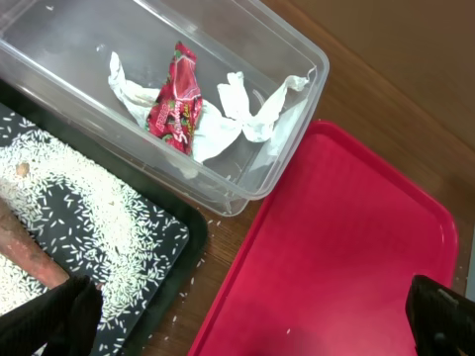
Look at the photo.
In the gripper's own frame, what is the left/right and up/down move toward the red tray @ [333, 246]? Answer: right: 4.0 inches; down: 7.2 inches
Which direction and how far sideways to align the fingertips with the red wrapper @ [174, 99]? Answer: left: 3.3 inches
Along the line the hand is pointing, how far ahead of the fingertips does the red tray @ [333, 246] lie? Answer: around 10.1 inches
